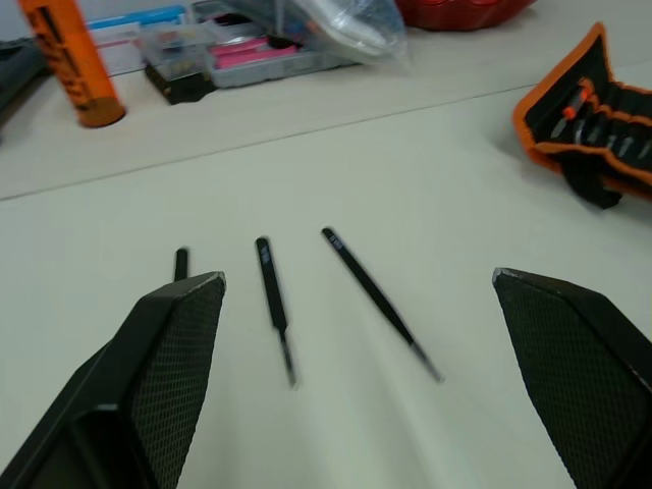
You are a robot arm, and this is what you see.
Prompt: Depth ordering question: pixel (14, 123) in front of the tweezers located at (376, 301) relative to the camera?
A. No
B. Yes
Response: A

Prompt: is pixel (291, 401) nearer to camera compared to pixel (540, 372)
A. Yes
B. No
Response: B

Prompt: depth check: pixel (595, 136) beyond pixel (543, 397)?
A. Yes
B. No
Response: A

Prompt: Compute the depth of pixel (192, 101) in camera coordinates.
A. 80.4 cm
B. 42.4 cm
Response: B

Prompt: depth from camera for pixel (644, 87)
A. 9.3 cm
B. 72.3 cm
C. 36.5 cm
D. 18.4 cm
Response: C

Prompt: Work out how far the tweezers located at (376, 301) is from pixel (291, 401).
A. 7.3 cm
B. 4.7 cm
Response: A

